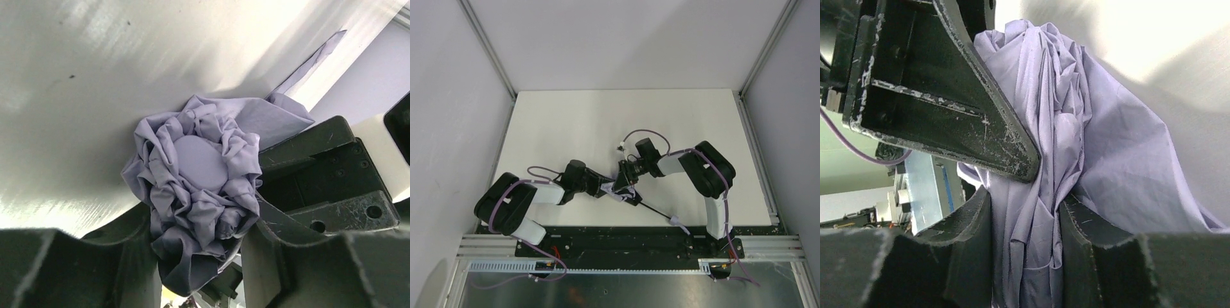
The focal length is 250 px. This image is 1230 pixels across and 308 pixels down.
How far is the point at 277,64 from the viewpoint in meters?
0.17

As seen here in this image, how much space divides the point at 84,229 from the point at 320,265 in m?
0.12

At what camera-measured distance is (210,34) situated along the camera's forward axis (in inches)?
3.45

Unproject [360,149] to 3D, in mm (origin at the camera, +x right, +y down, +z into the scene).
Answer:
(103, -2, 164)

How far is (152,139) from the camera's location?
0.314 ft

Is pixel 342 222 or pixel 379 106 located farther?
pixel 379 106

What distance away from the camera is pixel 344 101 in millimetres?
734

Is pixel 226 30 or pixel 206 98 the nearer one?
pixel 226 30

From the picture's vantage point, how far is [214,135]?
0.364 feet

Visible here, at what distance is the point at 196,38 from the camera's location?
0.08 m

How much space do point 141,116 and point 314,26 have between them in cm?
15.6

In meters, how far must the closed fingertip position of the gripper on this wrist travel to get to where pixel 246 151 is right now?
0.05

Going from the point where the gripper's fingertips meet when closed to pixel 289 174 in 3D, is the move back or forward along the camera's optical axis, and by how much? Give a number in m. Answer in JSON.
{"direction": "forward", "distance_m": 0.037}

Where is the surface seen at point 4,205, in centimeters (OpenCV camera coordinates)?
(-5.8, 1.5, 7.0)

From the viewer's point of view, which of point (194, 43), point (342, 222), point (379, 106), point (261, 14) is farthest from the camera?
point (379, 106)

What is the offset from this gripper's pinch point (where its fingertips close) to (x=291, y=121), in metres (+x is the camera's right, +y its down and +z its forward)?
(0.059, -0.039, 0.019)

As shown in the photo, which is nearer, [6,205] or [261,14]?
[6,205]

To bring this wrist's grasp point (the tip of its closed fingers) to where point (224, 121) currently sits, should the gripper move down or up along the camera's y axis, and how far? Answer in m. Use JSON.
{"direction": "up", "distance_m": 0.033}

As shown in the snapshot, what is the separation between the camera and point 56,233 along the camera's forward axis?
0.03 meters

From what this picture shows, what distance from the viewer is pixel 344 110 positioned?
2.408 feet

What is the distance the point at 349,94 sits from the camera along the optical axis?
73.1 centimetres

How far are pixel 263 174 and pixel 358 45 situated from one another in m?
0.43

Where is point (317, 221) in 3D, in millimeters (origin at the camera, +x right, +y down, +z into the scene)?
(68, 42, 150)

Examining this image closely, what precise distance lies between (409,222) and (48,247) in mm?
183

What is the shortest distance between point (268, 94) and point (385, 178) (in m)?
0.11

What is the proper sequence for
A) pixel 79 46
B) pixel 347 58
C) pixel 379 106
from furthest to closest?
pixel 379 106 → pixel 347 58 → pixel 79 46

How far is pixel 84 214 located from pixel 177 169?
5.1 cm
